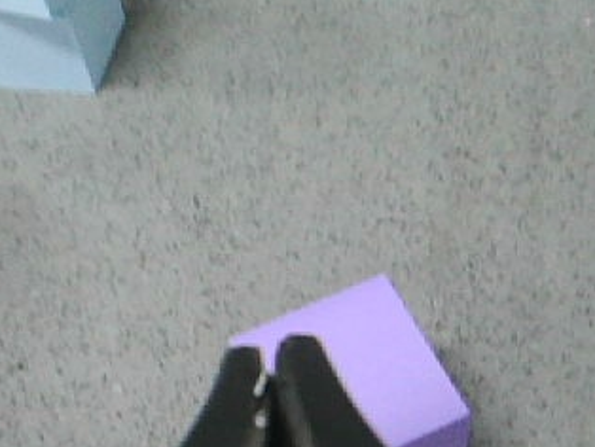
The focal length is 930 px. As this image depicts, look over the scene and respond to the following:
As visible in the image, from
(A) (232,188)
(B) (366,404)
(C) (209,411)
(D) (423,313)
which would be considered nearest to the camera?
(C) (209,411)

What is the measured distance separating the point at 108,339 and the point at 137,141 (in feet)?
0.378

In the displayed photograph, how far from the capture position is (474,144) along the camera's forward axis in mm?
451

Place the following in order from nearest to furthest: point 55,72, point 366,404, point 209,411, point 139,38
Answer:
1. point 209,411
2. point 366,404
3. point 55,72
4. point 139,38

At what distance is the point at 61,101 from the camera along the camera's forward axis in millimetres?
493

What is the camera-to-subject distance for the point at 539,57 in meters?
0.484

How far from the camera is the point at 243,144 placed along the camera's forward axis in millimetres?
463

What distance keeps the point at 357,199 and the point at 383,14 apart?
0.439 ft

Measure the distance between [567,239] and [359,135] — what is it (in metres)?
0.111

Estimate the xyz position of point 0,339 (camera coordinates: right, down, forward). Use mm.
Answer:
(-128, 50, 405)

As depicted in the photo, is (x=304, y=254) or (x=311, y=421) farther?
(x=304, y=254)

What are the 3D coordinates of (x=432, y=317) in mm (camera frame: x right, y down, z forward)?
(56, 39, 394)

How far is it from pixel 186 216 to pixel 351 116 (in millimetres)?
100

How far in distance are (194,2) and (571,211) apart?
0.247m

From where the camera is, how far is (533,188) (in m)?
0.432

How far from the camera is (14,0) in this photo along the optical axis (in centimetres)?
43.8

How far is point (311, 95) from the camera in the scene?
48.0 cm

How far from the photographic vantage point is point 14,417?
0.381 m

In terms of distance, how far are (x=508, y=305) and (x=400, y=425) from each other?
11.3cm

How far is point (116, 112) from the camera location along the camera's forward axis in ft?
1.590

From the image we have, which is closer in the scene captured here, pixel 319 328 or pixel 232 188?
pixel 319 328

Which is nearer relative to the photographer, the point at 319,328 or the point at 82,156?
the point at 319,328

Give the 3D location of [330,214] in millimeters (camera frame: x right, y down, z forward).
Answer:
(15, -4, 431)
